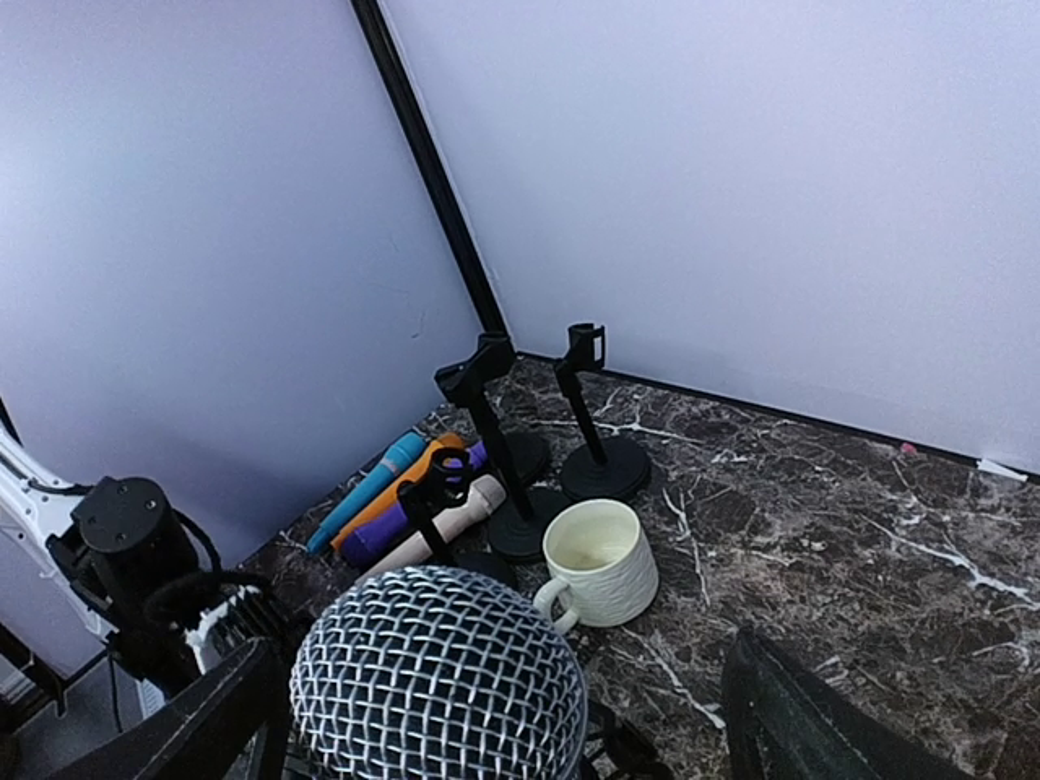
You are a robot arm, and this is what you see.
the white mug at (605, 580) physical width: 9.3 centimeters.
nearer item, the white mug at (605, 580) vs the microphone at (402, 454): The white mug.
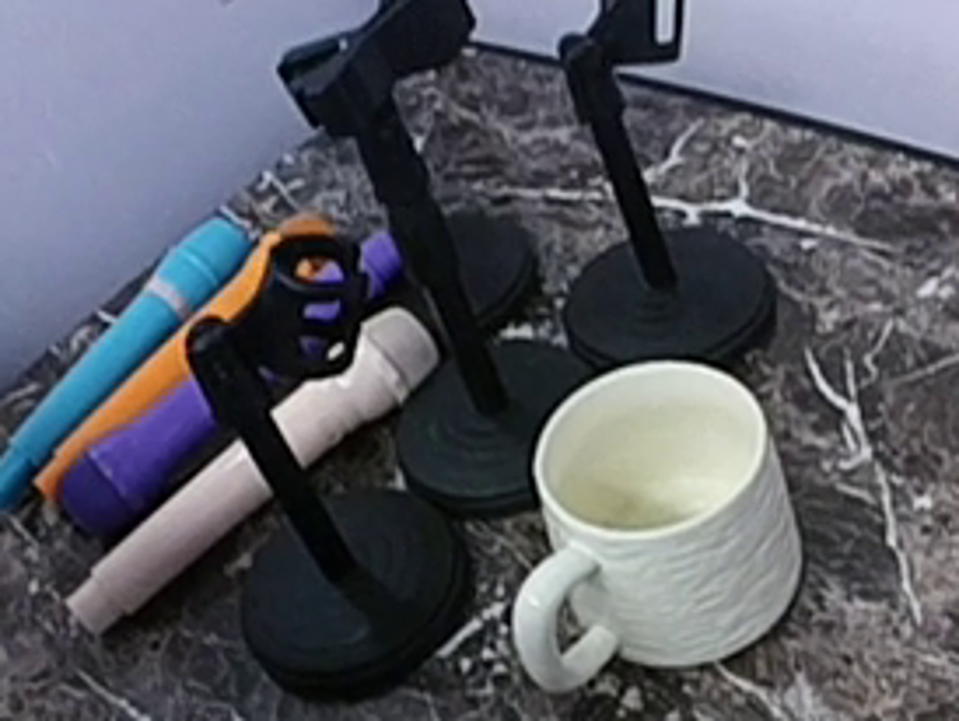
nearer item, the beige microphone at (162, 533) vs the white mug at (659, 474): The white mug.
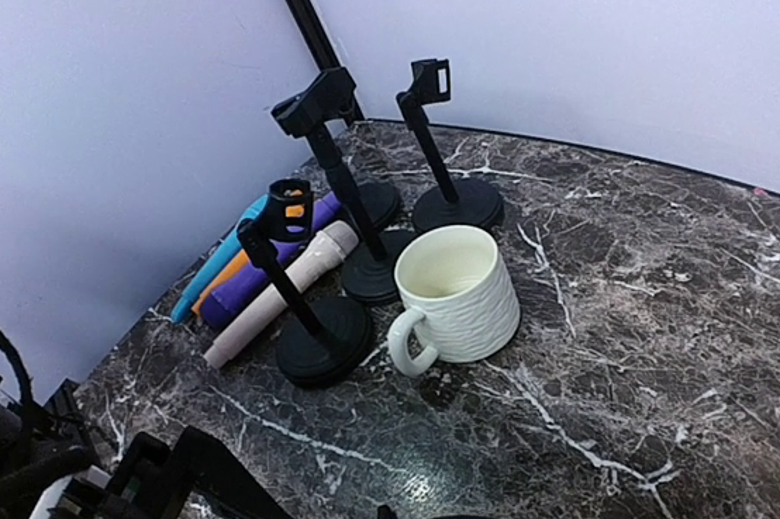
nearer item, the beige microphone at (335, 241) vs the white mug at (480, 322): The white mug.
